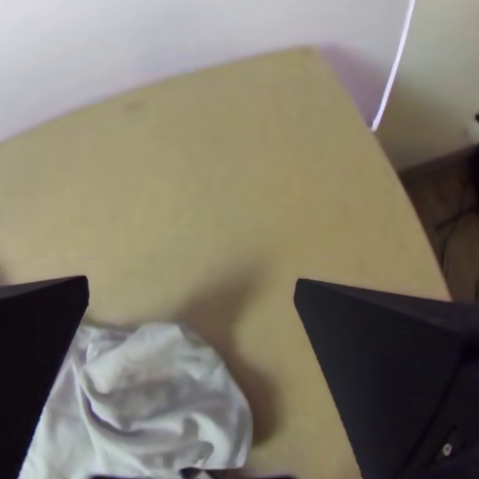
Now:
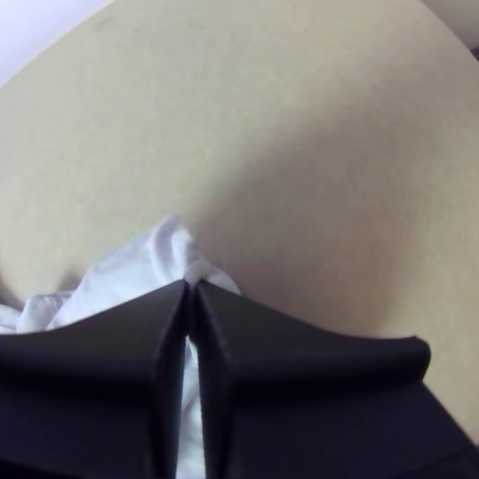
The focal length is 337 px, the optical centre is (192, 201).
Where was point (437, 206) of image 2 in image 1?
hidden
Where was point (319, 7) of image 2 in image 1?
[304, 143]
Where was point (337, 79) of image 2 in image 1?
[303, 206]
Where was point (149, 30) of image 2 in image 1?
[170, 127]
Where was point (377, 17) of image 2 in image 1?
[344, 159]
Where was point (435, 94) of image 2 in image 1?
[371, 226]
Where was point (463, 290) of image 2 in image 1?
hidden
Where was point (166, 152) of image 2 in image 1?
[172, 235]
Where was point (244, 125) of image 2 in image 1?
[232, 227]
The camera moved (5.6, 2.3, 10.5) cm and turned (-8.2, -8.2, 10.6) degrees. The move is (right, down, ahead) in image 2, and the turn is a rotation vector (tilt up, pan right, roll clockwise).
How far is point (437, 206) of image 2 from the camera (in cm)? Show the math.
In image 1: hidden, so can't triangulate
Depth: about 18.1 cm
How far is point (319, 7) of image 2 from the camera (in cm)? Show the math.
In image 1: (304, 143)
Lens distortion: too large to triangulate
Depth: about 25.7 cm
